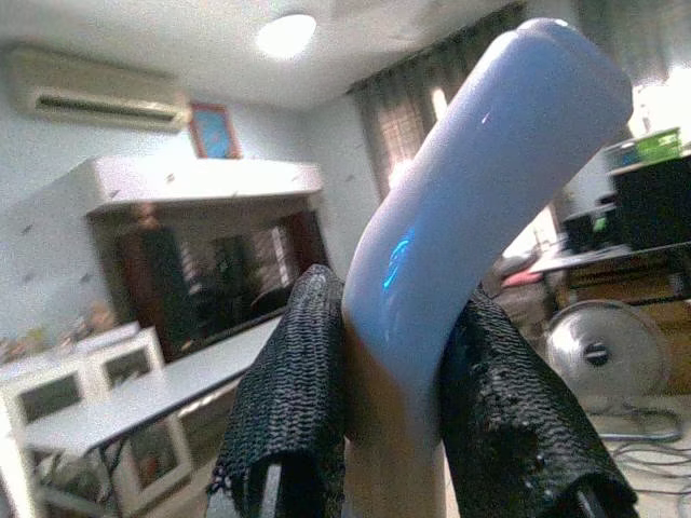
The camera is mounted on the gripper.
Input: what is distance of pixel (311,357) to the camera
Tell me briefly.
Output: Its depth is about 0.065 meters.
Input: Can you measure pixel (558,48) to pixel (483,153)? Tell me briefly.
Output: Roughly 0.019 meters.
Input: Work out how far pixel (533,150) is from the camera's viewpoint. Tell me briefly.
Output: The camera is 0.068 meters from pixel (533,150).
Input: Check whether the distance from the camera to pixel (558,48) is below 0.04 meters.
Output: No.
Input: what depth is pixel (455,136) at
Tell me briefly.
Output: Roughly 0.071 meters.
Input: I want to know how far pixel (451,393) is from the camera. Tell me briefly.
Output: That's 0.069 meters.
